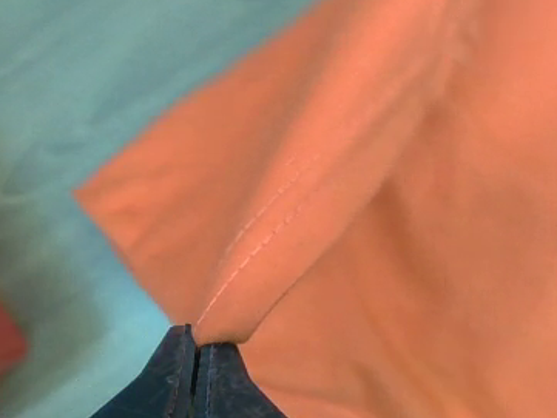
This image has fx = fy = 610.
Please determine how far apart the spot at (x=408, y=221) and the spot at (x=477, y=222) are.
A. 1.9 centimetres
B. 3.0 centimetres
B
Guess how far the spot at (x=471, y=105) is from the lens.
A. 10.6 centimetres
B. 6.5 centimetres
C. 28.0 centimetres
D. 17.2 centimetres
C
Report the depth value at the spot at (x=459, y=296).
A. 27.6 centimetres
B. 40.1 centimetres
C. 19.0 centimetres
A
